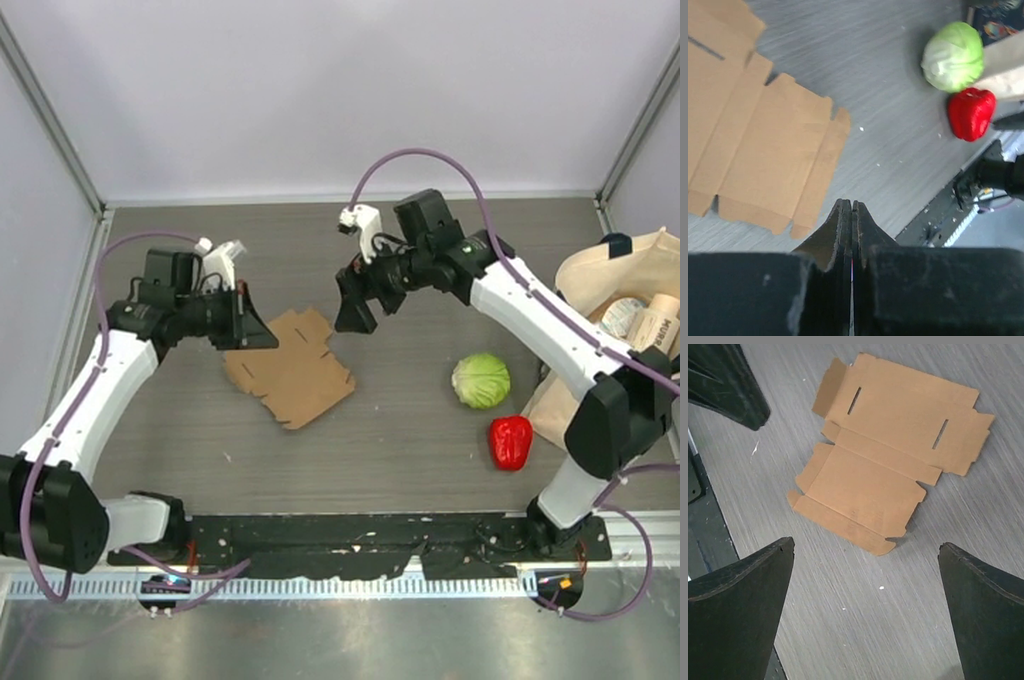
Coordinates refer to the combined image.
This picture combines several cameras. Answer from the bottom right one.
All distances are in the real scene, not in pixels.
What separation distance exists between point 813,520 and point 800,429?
0.133m

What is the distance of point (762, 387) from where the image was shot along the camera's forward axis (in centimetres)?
42.3

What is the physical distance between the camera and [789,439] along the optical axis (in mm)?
406

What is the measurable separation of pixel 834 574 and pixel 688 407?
37.3 centimetres

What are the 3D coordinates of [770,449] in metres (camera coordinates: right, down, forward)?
(-0.128, -0.093, 0.417)

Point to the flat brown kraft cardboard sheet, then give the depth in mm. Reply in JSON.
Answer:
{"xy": [882, 463], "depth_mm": 358}

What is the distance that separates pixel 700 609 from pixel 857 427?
1.095ft

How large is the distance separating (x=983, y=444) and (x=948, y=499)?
77mm

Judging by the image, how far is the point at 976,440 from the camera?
320mm

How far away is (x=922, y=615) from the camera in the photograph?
339 mm

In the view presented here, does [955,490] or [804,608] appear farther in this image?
[804,608]

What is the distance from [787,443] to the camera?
1.335ft

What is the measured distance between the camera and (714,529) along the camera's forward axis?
0.448m

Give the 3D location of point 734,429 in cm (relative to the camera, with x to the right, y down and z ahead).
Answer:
(-19.1, -13.0, 44.0)

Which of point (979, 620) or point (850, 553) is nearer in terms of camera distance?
point (979, 620)

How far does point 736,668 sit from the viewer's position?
0.091m

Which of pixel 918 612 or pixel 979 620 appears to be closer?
pixel 979 620

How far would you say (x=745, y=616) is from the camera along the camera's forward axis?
3.75 inches
